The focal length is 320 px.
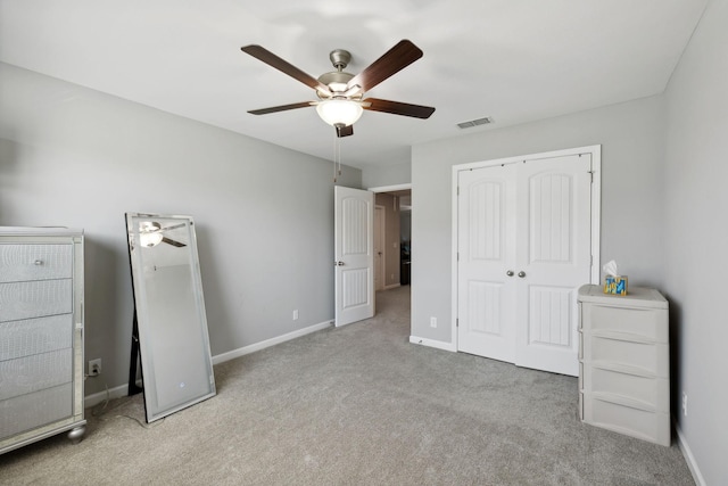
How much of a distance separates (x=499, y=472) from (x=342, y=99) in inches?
91.8

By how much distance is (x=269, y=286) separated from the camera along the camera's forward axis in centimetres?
394

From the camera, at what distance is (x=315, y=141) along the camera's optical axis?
154 inches

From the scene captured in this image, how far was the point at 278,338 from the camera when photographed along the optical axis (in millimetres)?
4020

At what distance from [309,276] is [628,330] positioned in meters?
3.43

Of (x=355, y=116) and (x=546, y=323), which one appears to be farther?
(x=546, y=323)

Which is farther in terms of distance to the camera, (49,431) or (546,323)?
(546,323)

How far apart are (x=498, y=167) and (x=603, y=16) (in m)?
1.73

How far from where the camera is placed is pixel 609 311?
7.27 ft

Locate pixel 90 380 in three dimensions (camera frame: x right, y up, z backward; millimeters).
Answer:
(-2141, -1077, -2535)

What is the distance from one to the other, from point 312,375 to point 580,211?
2932mm

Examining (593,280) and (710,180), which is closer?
(710,180)

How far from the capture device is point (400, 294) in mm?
7441

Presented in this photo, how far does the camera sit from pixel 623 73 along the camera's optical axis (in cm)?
231

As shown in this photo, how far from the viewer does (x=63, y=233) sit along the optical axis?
207cm

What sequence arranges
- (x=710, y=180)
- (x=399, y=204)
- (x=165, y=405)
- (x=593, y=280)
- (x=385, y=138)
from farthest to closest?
(x=399, y=204)
(x=385, y=138)
(x=593, y=280)
(x=165, y=405)
(x=710, y=180)

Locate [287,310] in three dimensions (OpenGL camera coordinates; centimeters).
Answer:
(-99, -86, -416)

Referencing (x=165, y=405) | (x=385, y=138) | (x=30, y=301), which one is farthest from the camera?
(x=385, y=138)

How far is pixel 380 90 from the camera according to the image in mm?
2527

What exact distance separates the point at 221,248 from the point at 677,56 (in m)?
4.00

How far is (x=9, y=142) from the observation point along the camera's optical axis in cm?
222

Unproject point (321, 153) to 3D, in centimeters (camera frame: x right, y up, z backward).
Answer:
(-58, 123, -442)

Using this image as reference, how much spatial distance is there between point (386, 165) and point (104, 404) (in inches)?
167
